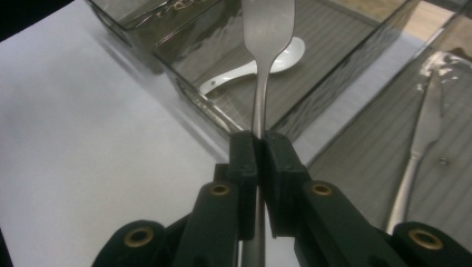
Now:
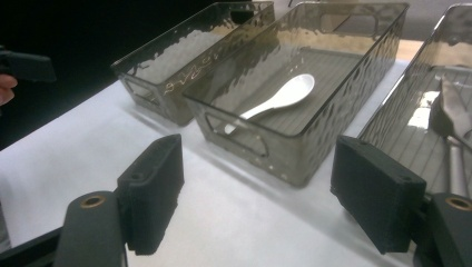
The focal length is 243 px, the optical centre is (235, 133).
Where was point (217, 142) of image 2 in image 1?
[189, 104]
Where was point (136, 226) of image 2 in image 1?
on the gripper
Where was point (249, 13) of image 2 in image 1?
out of view
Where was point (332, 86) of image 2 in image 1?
[324, 54]
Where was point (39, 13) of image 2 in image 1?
out of view
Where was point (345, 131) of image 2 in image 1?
[320, 115]
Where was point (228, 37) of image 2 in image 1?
out of view
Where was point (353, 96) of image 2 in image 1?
[336, 85]
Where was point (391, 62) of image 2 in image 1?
[394, 38]
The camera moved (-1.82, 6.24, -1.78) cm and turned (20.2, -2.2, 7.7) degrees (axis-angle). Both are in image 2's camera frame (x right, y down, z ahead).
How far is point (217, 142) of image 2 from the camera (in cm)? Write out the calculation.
In image 1: (189, 104)
Lens distortion: small
With the camera's turn undone = (189, 104) rotated by (-20.2, 2.2, -7.7) degrees = (200, 197)
Shift in y = 197 - 142 = 55 px
Pixels from centre = 197 - 133 = 64 px
Depth = (focal length * move down - pixels from centre * move ahead) / shift = (243 * 6.24 - 64 * (-1.78)) / 55 = (1516.32 - (-113.92)) / 55 = 1630.24 / 55 = 29.6 cm
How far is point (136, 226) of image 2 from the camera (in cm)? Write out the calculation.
In image 1: it moves with the camera, so can't triangulate
Depth by eye ≈ 6.7 cm
